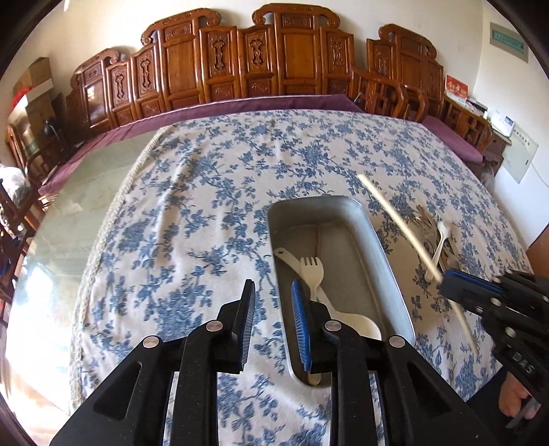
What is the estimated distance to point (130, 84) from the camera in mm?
869

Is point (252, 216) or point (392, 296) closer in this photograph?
point (392, 296)

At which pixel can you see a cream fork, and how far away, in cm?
(311, 271), 22.5 cm

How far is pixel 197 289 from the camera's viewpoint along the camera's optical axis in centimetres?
24.2

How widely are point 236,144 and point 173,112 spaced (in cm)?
91.2

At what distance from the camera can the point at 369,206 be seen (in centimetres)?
32.5

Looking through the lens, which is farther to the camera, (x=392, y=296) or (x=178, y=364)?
(x=392, y=296)

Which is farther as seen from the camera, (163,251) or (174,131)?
(174,131)

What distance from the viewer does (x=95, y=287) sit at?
0.769ft

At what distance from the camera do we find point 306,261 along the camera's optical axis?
0.23 metres

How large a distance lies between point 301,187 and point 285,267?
163 mm

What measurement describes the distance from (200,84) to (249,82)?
29.8cm

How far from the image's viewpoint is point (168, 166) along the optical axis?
0.41 m

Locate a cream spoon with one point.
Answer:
(360, 326)

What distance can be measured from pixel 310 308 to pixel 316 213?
0.659 ft

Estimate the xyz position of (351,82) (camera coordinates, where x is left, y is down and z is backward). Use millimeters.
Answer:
(-478, -931, -988)

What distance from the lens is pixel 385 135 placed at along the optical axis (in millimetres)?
504

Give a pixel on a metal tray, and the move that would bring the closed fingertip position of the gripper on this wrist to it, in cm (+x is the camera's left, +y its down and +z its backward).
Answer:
(384, 265), offset (-12.0, 0.0, -7.4)

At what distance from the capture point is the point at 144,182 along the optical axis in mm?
383

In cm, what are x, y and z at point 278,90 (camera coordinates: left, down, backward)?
(-2.3, -84.8, -104.4)
